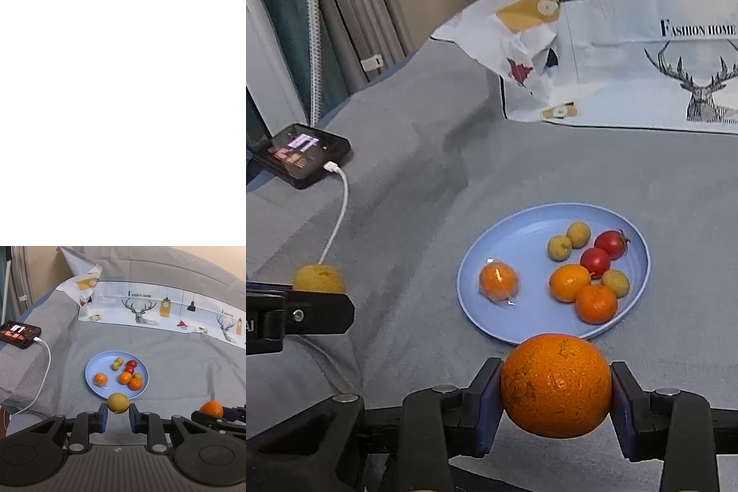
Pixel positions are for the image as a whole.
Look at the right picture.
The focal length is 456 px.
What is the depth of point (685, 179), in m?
0.551
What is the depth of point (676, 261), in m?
0.457
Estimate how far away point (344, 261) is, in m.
0.422
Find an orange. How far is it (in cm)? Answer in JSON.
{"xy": [556, 386], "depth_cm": 11.9}
